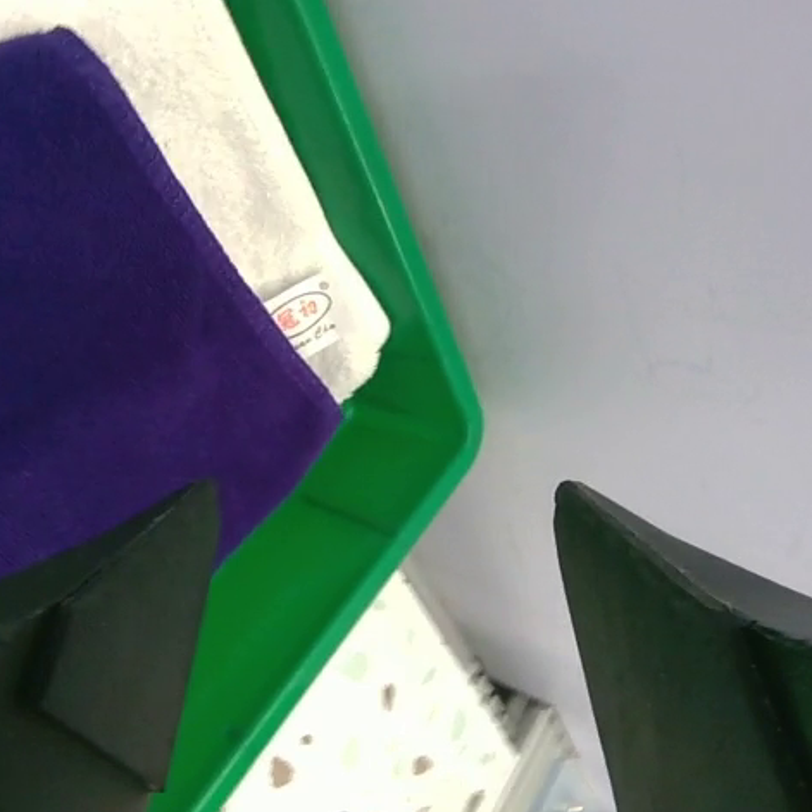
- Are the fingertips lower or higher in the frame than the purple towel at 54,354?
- lower
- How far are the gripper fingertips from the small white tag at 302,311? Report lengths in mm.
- roughly 93 millimeters
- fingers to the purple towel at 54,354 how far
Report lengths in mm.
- roughly 88 millimeters
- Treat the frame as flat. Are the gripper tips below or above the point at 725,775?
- above
